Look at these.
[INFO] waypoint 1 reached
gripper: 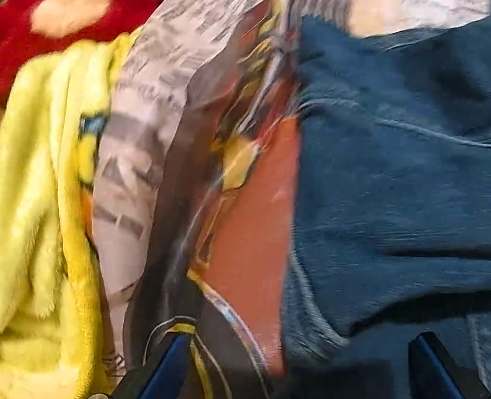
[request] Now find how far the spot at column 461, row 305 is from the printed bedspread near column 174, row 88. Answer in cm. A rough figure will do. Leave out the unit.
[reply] 19
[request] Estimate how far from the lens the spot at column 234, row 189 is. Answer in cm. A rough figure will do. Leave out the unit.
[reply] 18
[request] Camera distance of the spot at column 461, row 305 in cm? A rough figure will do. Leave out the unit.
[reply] 9
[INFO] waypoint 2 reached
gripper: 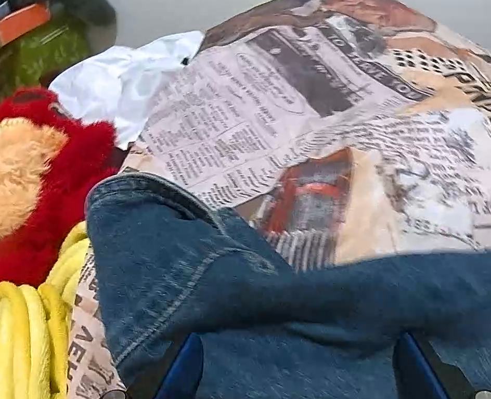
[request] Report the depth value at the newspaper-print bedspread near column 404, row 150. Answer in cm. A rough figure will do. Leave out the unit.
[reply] 23
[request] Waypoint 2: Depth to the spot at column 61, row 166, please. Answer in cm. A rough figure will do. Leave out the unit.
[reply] 31
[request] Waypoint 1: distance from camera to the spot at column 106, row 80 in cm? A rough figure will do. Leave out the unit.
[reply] 18
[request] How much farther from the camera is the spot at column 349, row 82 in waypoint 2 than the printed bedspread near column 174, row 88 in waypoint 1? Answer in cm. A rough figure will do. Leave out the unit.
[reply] 18
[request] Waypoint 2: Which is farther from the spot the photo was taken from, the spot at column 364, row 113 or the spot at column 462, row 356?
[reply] spot at column 364, row 113
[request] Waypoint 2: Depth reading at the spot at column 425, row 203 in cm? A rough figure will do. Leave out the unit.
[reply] 20
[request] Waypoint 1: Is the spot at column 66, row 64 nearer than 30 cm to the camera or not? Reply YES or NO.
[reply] YES.
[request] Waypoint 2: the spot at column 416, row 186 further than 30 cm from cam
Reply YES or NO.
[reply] NO.
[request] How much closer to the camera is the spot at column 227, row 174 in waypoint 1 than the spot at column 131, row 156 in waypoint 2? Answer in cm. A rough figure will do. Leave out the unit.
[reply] 9
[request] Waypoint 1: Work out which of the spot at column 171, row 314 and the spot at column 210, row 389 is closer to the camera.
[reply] spot at column 210, row 389
